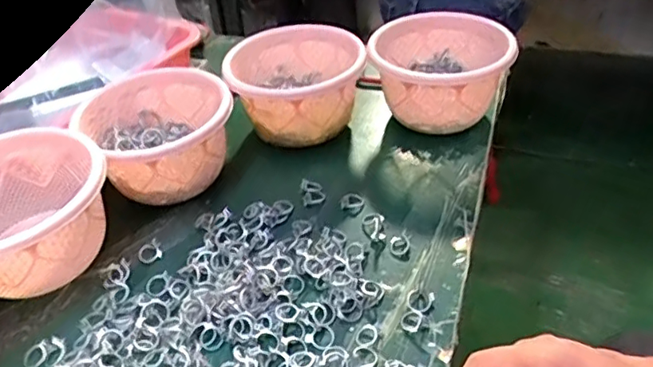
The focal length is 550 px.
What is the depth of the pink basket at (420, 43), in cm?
58.4
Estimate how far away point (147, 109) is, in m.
0.510
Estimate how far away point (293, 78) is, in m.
0.548
